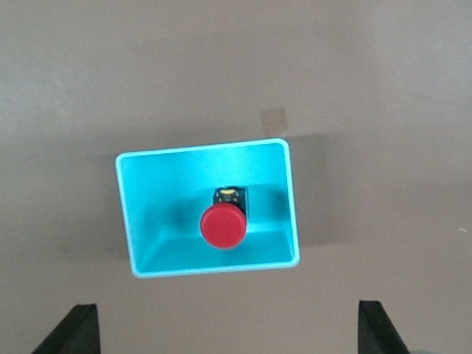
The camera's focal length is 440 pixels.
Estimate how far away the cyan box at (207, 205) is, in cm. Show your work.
Real span: about 12.2 cm
Edges: (201, 146), (214, 273)
Span in pixels = sqrt((214 - 201)^2 + (273 - 146)^2) = 128 px
Depth = focal length * real span / span in pixels = 440 * 12.2 / 128 = 41.9 cm
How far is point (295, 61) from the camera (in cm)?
41.7
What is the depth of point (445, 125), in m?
0.418
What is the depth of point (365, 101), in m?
0.419
